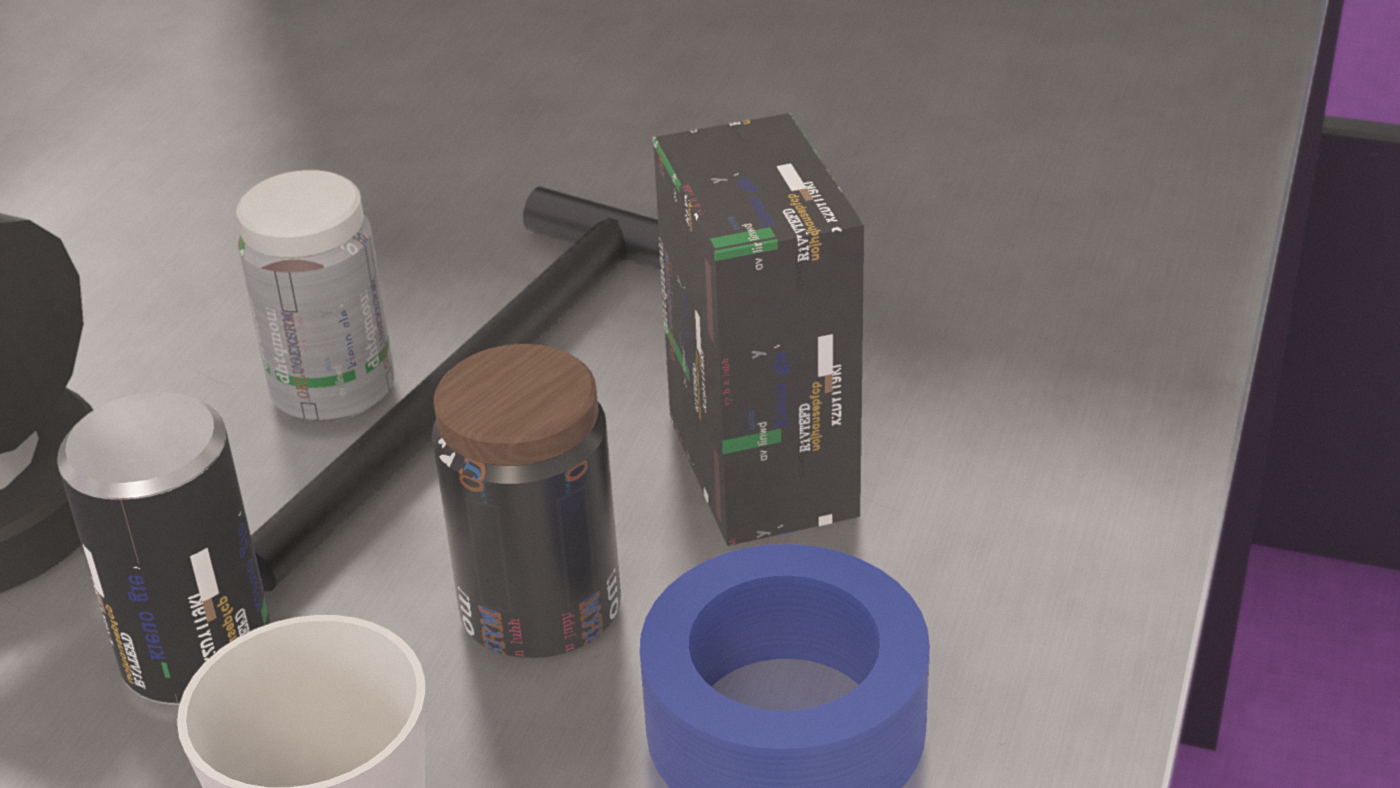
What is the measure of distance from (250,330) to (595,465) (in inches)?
12.81

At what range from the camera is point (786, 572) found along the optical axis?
0.828m

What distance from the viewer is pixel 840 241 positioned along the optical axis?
83.0cm

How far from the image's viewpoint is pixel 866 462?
95.8 centimetres

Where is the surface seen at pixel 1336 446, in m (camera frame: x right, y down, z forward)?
(0.640, 0.053, 2.017)

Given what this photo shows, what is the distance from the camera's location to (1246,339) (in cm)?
102.4

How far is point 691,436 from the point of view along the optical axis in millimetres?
944

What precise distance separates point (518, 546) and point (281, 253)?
21.3cm

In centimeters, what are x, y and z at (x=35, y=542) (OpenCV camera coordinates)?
(-29.8, 6.7, 90.1)

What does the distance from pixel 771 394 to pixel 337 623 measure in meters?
0.228

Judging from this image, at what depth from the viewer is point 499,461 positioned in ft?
2.598

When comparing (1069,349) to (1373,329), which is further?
(1373,329)

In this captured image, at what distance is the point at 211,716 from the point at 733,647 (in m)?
0.226

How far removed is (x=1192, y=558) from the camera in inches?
35.26

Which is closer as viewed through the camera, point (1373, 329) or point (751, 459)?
point (751, 459)

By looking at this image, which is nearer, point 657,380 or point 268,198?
point 268,198

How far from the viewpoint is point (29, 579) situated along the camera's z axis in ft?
2.978

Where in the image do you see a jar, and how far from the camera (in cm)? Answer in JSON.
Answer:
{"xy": [315, 295], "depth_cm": 94.7}
